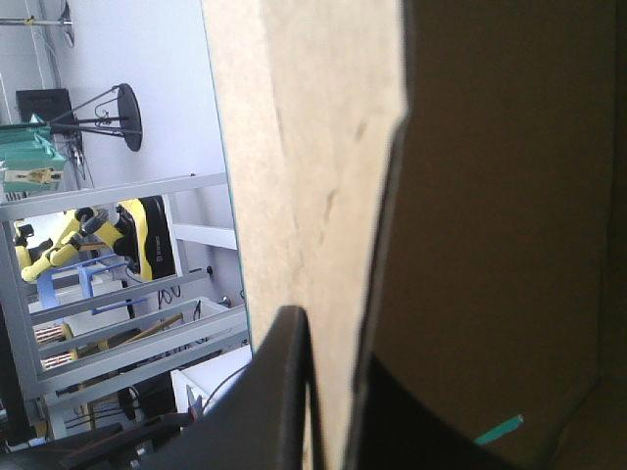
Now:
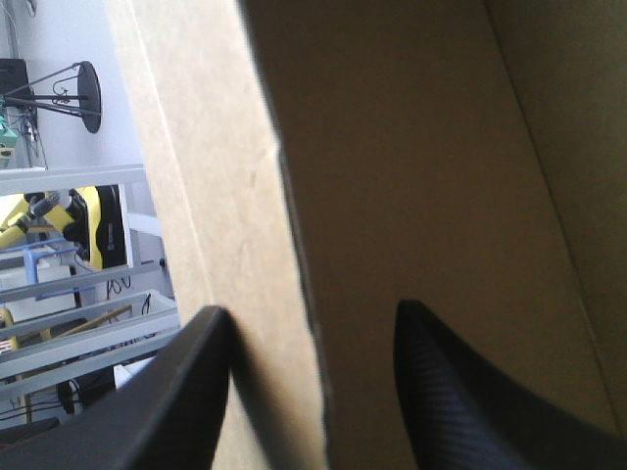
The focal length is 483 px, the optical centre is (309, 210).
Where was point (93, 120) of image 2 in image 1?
[135, 139]
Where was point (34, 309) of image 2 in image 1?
[91, 323]
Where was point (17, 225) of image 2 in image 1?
[70, 243]
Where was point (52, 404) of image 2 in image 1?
[114, 411]
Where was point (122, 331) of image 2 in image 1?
[176, 337]
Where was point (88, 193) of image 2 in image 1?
[135, 208]
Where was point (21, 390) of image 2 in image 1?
[84, 398]
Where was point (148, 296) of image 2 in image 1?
[198, 302]
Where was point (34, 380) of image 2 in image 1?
[96, 388]
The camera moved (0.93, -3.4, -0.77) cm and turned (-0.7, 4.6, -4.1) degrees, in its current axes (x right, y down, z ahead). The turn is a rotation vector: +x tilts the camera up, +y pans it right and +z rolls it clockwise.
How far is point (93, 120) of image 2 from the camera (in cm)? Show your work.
Match in image 1: (135, 139)
Lens distortion: small
Corrected for the turn = (135, 139) rotated by (0.7, -4.6, 4.1) degrees = (95, 116)
Shift in y = 116 - 120 = -4 px, too small to triangulate
Depth: about 351.3 cm
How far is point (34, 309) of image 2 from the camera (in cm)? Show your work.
Match in image 1: (91, 323)
Lens distortion: small
Corrected for the turn = (91, 323) rotated by (0.7, -4.6, 4.1) degrees = (35, 303)
Shift in y = 303 - 309 = -6 px, too small to triangulate
Depth: about 328.1 cm
